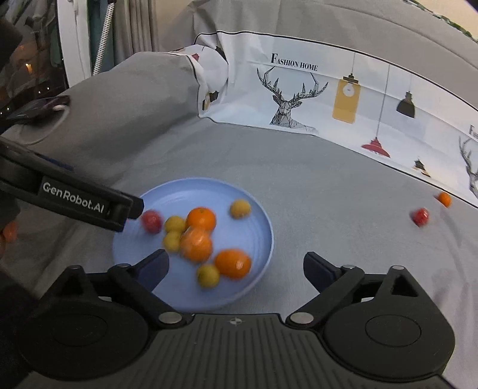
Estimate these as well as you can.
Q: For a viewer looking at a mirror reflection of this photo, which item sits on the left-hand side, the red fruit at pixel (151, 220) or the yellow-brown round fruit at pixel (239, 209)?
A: the yellow-brown round fruit
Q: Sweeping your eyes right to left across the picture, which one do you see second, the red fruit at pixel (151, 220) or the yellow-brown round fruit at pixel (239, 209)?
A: the red fruit
